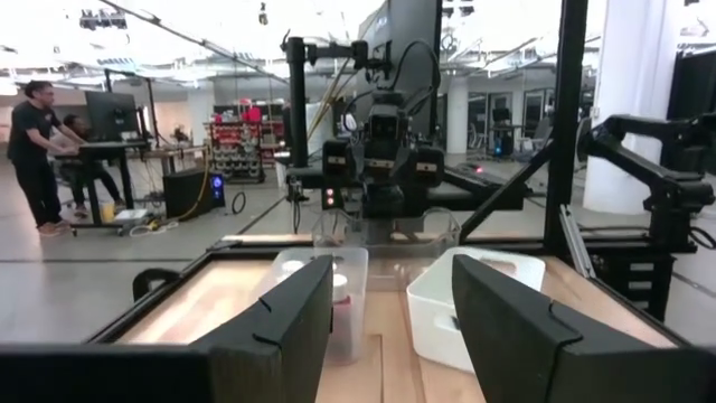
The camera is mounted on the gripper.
The white tray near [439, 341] lies roughly 36 cm from the fingertips.
